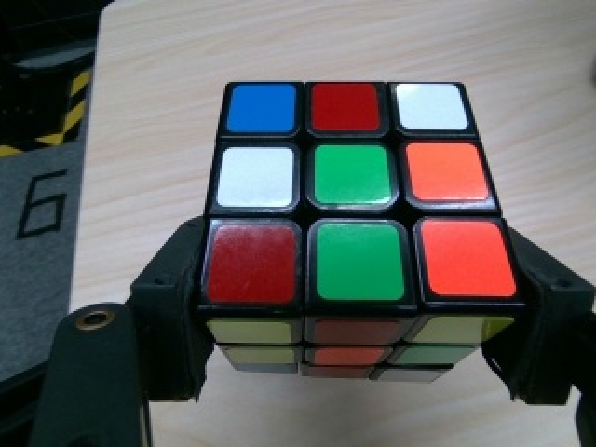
1. How far is the surface at column 58, row 58 from the surface at column 189, row 371? Use a full sentence.
A string stretched from the surface at column 58, row 58 to the surface at column 189, row 371 would measure 66.1 inches.
2. depth from camera for the surface at column 371, row 64
Use a full sentence.
The surface at column 371, row 64 has a depth from the camera of 10.6 inches.
3. How far is the surface at column 58, row 58 from where the picture was taken? Use a full sentence.
The surface at column 58, row 58 has a depth from the camera of 55.5 inches.
4. What is the depth value of the surface at column 216, row 295? Use a full sentence.
The distance from the camera to the surface at column 216, row 295 is 2.5 inches.
5. Please report the distance between the lens and the surface at column 390, row 90. Use a full sentence.
The surface at column 390, row 90 appears at a camera distance of 3.3 inches.
